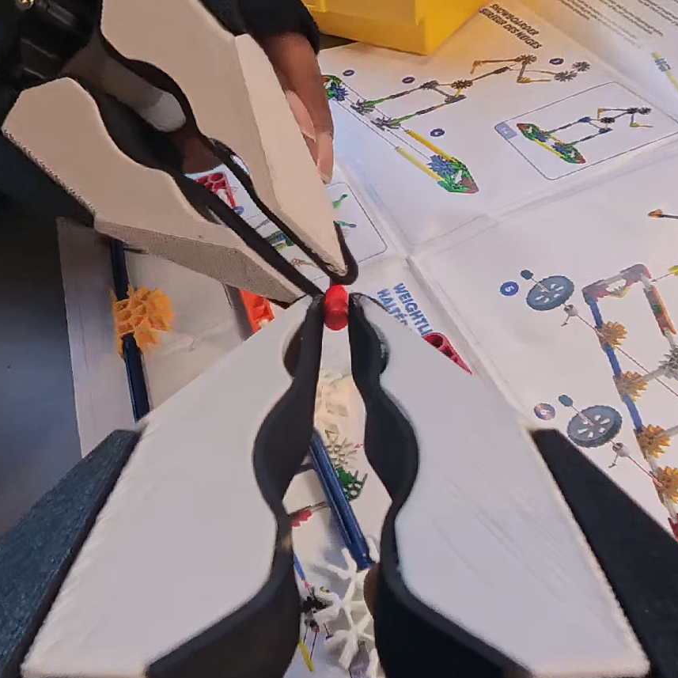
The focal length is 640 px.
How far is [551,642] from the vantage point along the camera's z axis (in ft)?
0.212

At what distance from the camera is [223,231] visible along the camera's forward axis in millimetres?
159

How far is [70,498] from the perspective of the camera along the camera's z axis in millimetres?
83

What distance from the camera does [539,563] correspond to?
73mm

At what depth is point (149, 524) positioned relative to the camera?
0.078 meters
